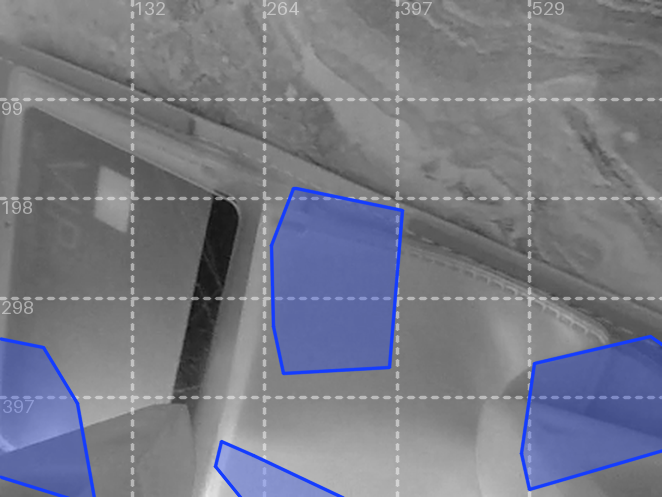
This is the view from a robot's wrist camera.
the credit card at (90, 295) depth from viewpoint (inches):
5.2
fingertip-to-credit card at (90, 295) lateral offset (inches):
left by 2.1
